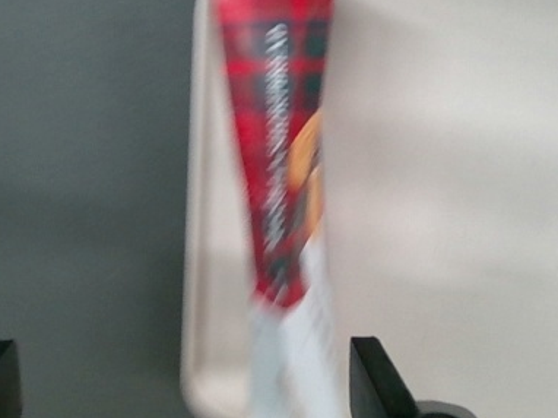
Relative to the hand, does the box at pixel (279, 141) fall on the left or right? right
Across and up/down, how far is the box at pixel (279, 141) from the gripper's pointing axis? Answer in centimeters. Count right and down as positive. 3.3, -5.3
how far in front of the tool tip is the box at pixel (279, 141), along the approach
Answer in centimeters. 5.0
